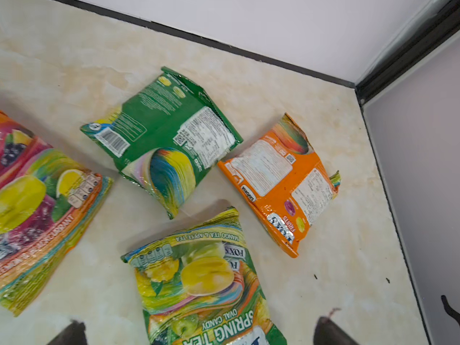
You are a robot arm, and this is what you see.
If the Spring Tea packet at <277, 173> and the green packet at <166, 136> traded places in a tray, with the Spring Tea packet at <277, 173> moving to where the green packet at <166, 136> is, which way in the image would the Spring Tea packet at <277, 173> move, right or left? Left.
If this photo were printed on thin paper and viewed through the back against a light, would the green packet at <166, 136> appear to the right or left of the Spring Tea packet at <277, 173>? Right.
